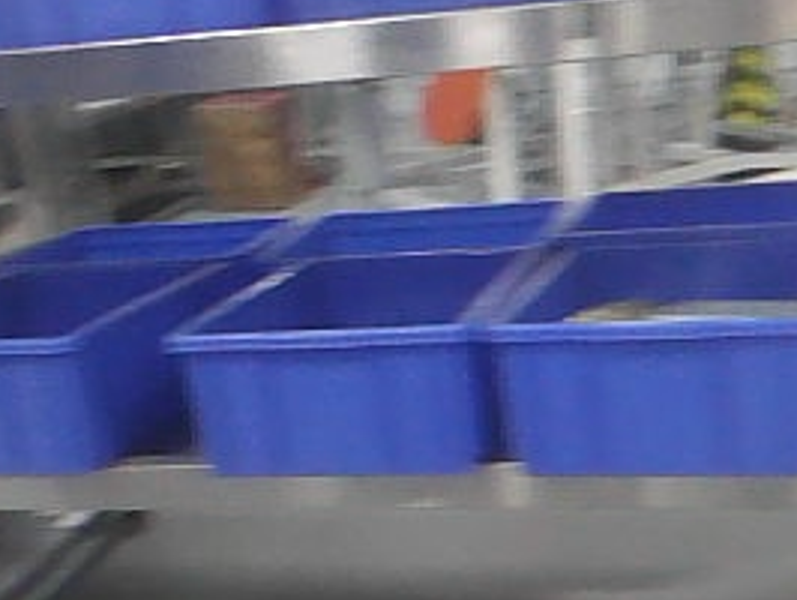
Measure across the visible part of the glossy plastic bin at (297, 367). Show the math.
Real size ≈ 34.3 cm
Opposite edges: (187, 370), (484, 362)
Size in pixels = √((484 - 187)² + (370 - 362)²) = 297 px
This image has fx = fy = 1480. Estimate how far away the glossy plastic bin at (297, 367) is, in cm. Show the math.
Depth = focal length × real size / size in pixels = 1480 × 34.3 / 297 = 170.9 cm
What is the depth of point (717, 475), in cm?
150.9
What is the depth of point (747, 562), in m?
2.255
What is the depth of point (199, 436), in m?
1.777
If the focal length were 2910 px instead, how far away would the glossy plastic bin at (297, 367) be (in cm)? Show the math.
Depth = focal length × real size / size in pixels = 2910 × 34.3 / 297 = 336.1 cm
